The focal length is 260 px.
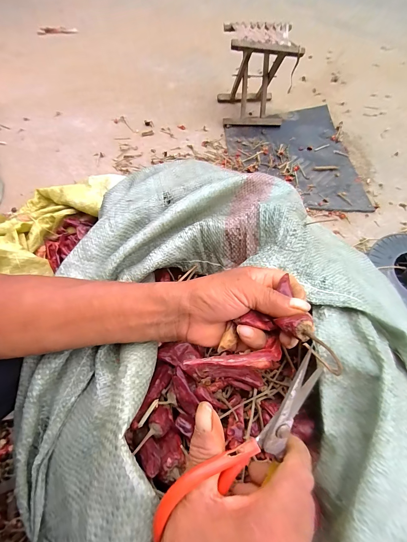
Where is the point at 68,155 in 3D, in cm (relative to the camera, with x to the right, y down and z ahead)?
(-56.7, -48.5, 110.8)

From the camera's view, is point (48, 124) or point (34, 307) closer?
point (34, 307)

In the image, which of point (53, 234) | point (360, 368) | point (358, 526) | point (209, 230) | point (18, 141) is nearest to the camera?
point (358, 526)

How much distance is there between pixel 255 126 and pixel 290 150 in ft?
0.724

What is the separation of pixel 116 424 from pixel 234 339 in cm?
12.1

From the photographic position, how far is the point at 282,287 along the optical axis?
262 millimetres

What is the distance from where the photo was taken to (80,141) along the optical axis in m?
1.160

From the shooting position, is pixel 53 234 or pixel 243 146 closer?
pixel 53 234

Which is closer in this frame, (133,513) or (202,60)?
(133,513)

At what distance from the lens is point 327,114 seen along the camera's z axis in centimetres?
136.3

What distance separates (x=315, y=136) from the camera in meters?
1.270

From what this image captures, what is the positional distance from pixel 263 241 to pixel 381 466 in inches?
9.58

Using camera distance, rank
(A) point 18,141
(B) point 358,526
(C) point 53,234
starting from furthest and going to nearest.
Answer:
(A) point 18,141 > (C) point 53,234 > (B) point 358,526

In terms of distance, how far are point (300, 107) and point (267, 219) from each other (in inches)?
52.56

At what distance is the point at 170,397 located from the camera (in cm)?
29.9

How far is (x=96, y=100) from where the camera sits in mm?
1355

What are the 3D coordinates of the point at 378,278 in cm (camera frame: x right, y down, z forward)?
(30.5, 1.4, 46.0)

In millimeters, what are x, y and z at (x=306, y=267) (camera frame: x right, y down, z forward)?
(123, -5, 314)

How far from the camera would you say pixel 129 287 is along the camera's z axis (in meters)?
0.265

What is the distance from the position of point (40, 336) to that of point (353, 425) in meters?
0.304

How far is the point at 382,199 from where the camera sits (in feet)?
3.524

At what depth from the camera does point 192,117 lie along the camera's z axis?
1293 millimetres

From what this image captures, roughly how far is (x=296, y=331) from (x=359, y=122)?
153.9cm
